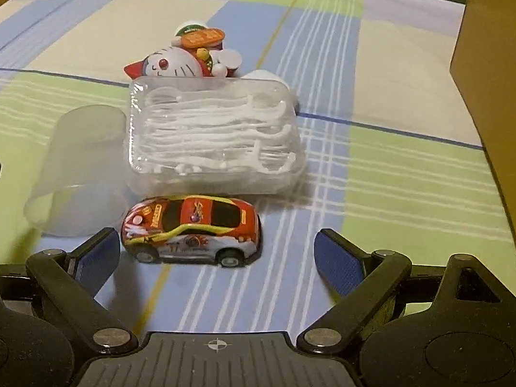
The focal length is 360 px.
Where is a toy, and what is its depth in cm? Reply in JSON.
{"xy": [197, 227], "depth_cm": 14.8}
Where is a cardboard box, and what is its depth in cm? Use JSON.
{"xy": [510, 52], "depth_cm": 15.4}
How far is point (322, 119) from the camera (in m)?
0.222
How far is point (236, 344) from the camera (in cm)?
5.4
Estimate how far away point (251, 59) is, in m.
0.277
